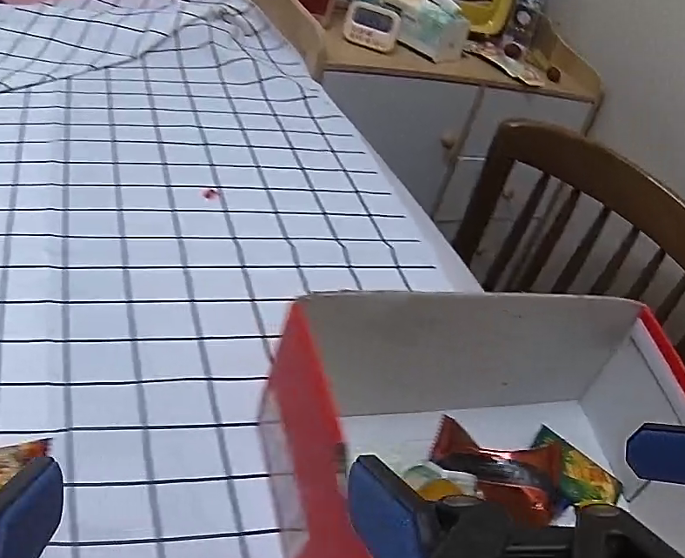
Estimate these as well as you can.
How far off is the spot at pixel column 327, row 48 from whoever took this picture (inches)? It's roughly 32.9 inches from the lens.
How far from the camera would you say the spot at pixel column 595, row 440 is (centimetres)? Its depth is about 48.7 centimetres.
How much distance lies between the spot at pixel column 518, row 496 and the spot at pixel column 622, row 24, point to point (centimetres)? They're about 100.6 centimetres apart.
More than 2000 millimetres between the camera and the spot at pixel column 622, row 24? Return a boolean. false
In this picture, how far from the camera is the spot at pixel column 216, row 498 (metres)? Its depth is about 0.361 metres.
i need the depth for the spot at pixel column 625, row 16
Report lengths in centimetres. I'd say 105.2 centimetres.
